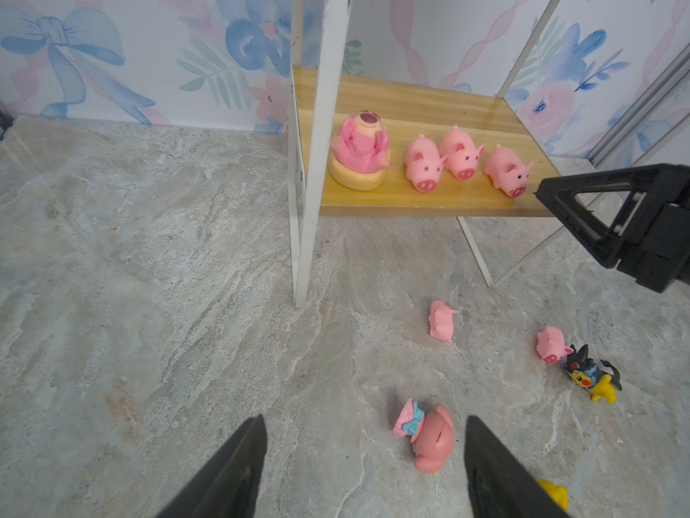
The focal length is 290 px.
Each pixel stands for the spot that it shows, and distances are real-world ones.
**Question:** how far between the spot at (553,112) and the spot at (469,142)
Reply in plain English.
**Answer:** Straight-line distance, the spot at (553,112) to the spot at (469,142): 533 mm.

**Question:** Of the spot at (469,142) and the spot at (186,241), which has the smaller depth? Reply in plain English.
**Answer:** From the camera's viewpoint, the closer of the spot at (469,142) and the spot at (186,241) is the spot at (469,142).

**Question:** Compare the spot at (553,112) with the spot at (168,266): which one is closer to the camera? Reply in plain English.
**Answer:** Of the spot at (553,112) and the spot at (168,266), the shallower in depth is the spot at (168,266).

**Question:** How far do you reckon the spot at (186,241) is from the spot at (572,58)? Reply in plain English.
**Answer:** The spot at (186,241) and the spot at (572,58) sit about 738 mm from each other.

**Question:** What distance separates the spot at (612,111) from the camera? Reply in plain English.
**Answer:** The z-distance from the camera to the spot at (612,111) is 635 mm.

